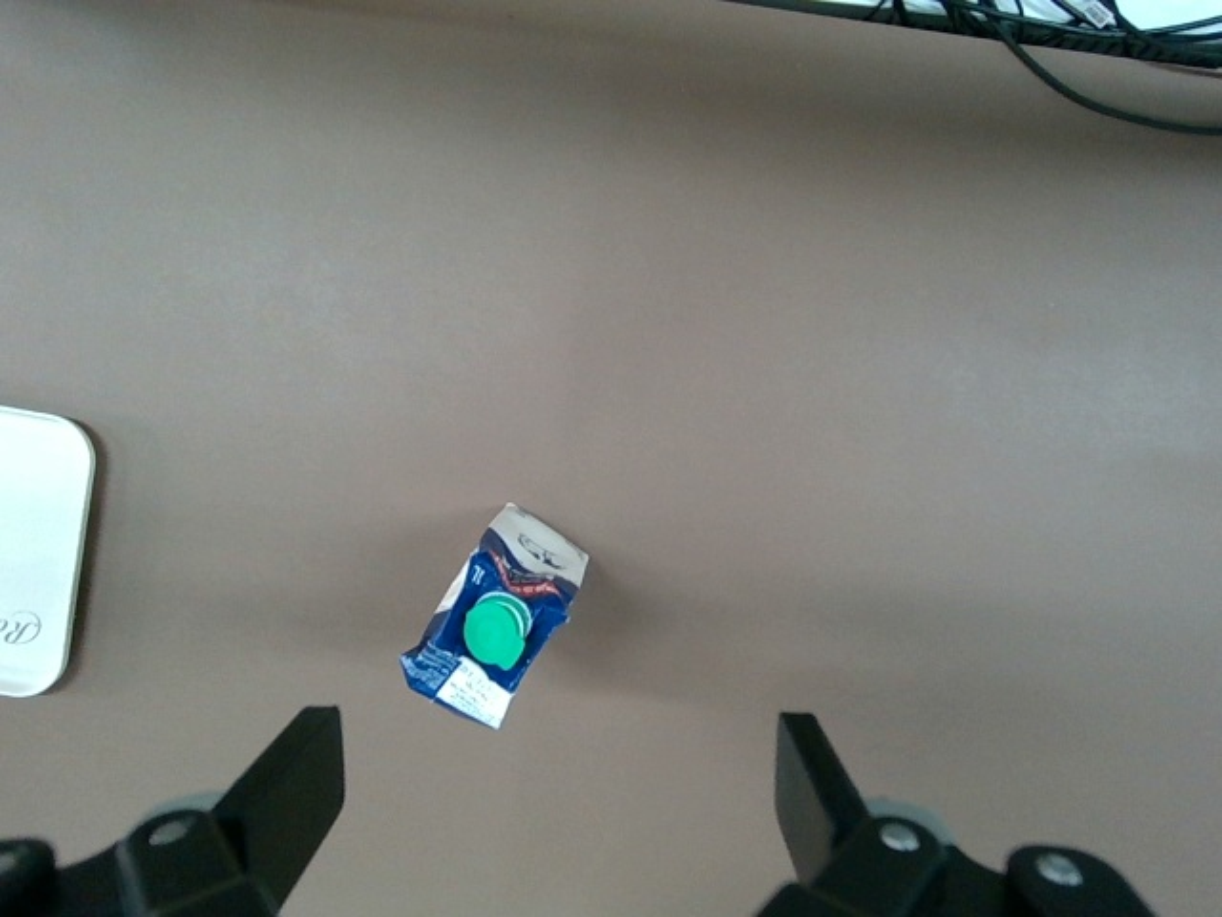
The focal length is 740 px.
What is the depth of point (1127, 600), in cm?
55.9
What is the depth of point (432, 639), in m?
0.375
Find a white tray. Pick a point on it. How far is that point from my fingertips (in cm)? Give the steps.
Where the fingertips would meet: at (567, 730), depth ≈ 16.4 cm
White tray: at (44, 449), depth ≈ 55.7 cm
Ahead = object depth - fingertip depth = 55.7 - 16.4 = 39.3 cm
Right of the fingertips ≈ -42.4 cm
Down from the fingertips ≈ -6.9 cm
Total distance = √(ahead² + right² + down²) = √(39.3² + (-42.4)² + (-6.9)²) = 58.2 cm
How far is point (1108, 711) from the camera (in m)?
0.564
